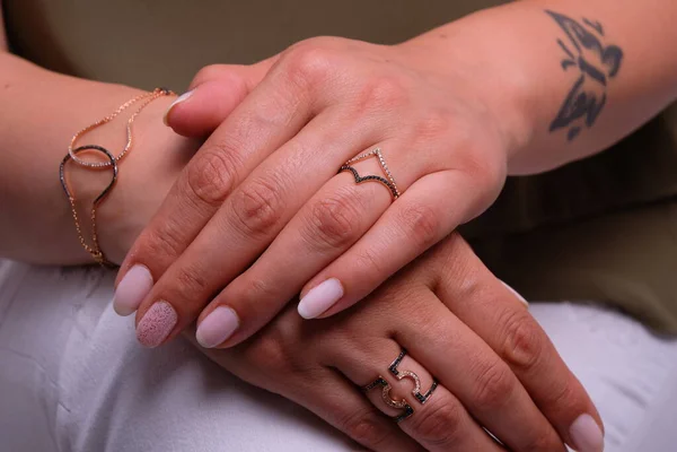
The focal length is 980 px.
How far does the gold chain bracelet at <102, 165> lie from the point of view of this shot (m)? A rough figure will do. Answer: roughly 0.33 m
